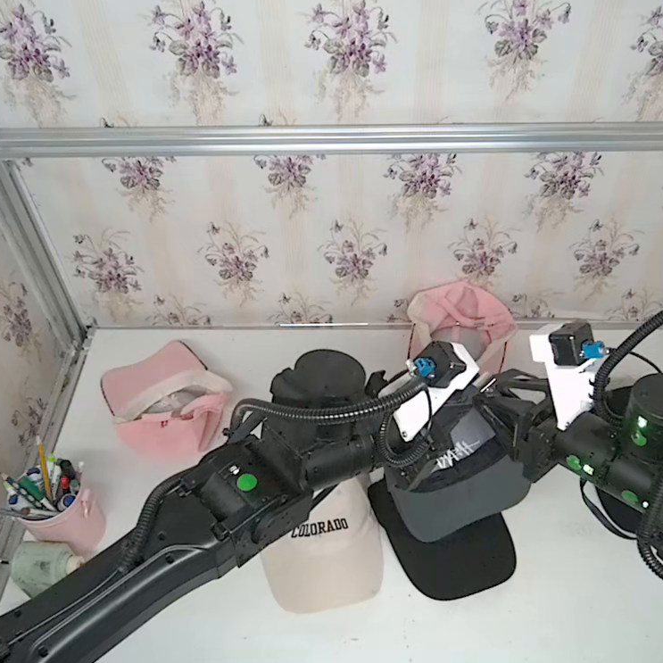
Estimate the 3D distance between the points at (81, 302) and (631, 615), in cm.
107.0
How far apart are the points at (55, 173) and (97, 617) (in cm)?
83.6
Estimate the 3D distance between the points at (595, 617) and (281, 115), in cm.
85.1
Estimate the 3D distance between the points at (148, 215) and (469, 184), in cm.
54.0
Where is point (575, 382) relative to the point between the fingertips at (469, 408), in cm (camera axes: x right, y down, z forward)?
8.0, -2.5, -8.3
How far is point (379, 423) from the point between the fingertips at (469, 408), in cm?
12.5
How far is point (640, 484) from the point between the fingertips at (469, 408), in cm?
17.8
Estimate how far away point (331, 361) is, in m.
0.520
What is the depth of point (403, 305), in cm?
124.2
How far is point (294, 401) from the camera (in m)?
0.486
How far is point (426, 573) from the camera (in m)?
0.922
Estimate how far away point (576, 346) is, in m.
0.558
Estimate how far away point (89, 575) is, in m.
0.443
